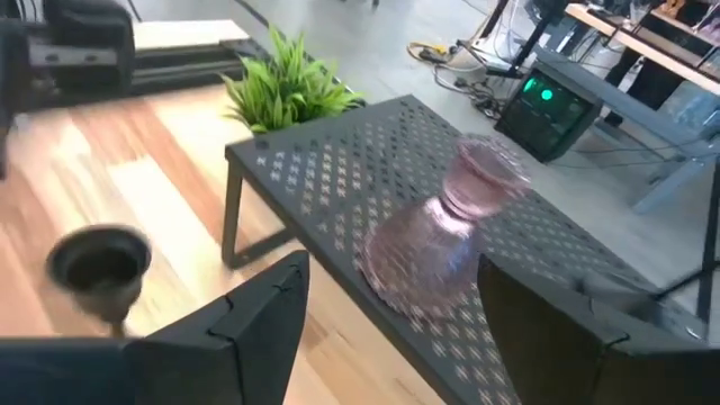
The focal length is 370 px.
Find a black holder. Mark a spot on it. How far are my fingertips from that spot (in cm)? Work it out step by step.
Where the fingertips would meet: pixel (396, 268), depth ≈ 10.9 cm
Black holder: pixel (98, 259), depth ≈ 14.0 cm
Forward = object depth − fingertip depth = 14.0 − 10.9 = 3.1 cm
Right of the fingertips ≈ -11.1 cm
Down from the fingertips ≈ 0.2 cm
Straight-line distance = √(forward² + right² + down²) = √(3.1² + (-11.1)² + 0.2²) = 11.5 cm
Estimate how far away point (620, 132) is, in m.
3.207
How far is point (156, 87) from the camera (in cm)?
46.0
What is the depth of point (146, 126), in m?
0.419
